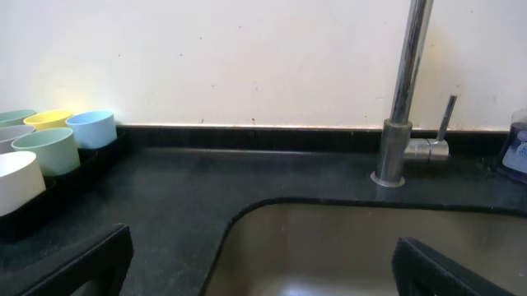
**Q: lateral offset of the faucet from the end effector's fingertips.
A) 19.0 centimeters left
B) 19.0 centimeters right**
B

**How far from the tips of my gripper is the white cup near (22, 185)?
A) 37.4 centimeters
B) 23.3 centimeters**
A

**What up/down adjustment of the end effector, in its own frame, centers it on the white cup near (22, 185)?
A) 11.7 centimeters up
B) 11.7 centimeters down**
B

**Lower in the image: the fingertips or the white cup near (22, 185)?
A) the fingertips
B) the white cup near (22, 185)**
A

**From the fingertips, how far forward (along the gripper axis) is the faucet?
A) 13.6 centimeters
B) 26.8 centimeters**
B

